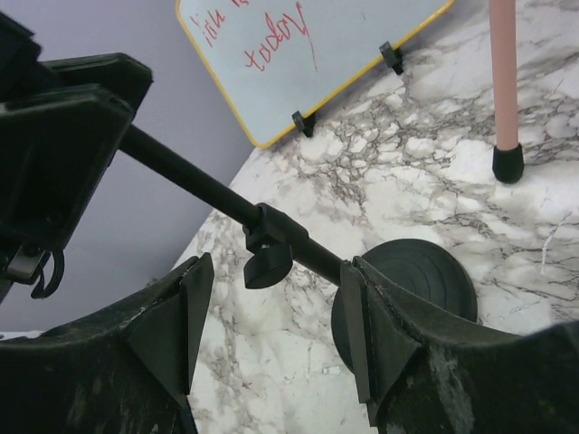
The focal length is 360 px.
Along the camera's depth axis, how much farther is the spot at 251,295 than the spot at 524,229? [metres]
Answer: 0.192
Camera distance of the spot at 271,358? [metres]
Answer: 0.342
Can you estimate how far the spot at 44,71 is from the spot at 271,358? [metres]
Answer: 0.296
In this image, which is closer: the spot at 91,218 or the spot at 71,173?
Answer: spot at 71,173
